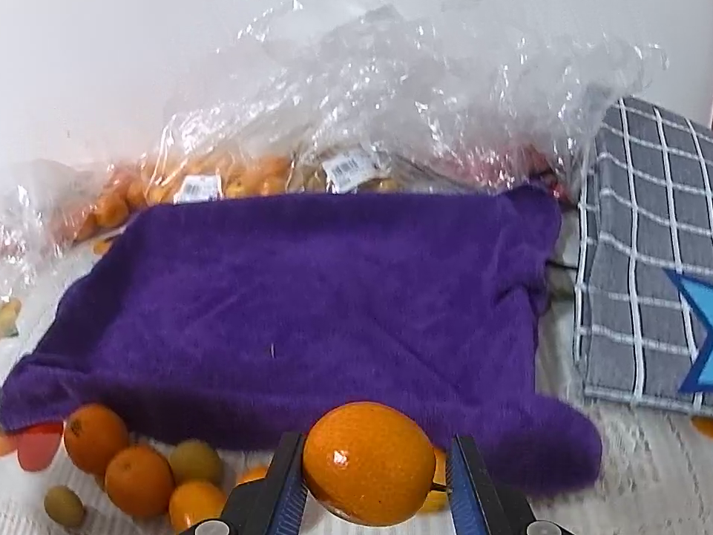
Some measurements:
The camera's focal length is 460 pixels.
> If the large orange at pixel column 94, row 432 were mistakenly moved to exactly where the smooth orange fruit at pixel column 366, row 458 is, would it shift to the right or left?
right
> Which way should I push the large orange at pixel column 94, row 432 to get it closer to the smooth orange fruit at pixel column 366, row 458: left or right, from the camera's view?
right
